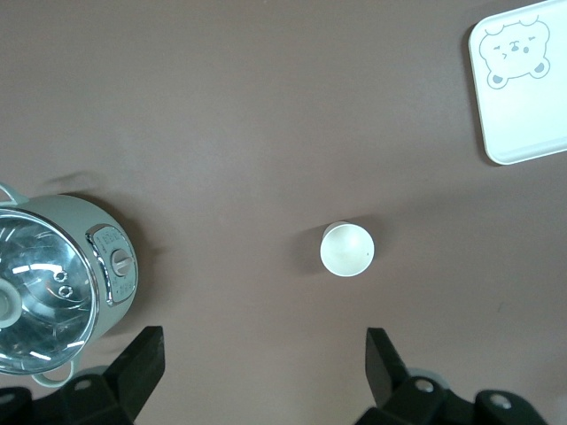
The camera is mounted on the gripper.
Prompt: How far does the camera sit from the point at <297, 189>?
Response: 22.2 inches

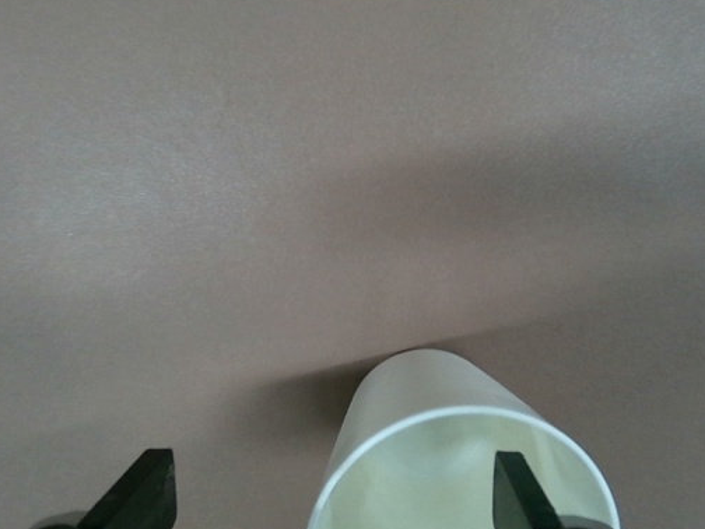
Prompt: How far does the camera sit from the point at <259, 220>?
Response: 7.9 inches

